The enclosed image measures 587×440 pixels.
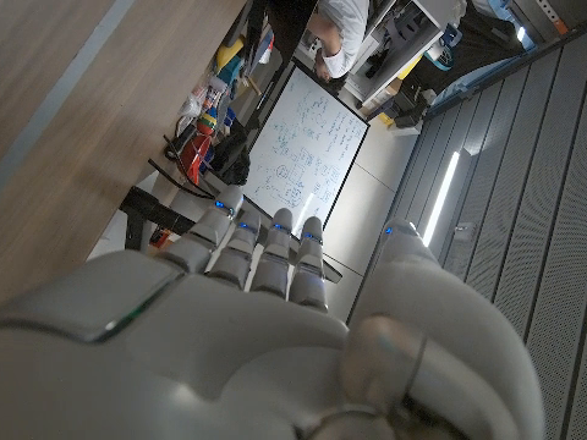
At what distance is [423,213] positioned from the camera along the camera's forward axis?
2143mm

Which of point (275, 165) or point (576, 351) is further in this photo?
point (275, 165)

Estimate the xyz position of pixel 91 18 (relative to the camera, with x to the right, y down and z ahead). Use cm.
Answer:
(-14.8, -13.8, 22.2)

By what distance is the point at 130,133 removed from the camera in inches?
14.75

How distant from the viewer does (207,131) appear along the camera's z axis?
0.89 meters

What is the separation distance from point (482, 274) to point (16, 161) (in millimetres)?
1846

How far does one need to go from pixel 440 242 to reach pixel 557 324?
857mm

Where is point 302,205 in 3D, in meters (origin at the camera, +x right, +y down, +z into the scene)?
(0.084, -0.099, 2.100)

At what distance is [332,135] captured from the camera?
2108mm

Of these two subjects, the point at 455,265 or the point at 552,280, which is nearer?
the point at 552,280

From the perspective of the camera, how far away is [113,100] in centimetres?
30.2

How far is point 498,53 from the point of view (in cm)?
173.5

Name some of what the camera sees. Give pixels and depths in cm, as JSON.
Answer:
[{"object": "whiteboard", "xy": [303, 152], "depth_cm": 206.0}]

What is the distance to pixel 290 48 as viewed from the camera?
0.82 metres

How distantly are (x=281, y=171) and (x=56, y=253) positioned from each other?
1725mm

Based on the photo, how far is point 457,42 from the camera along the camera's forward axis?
5.738ft

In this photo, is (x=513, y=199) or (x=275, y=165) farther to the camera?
(x=275, y=165)

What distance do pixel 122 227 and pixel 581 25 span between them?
8.068ft
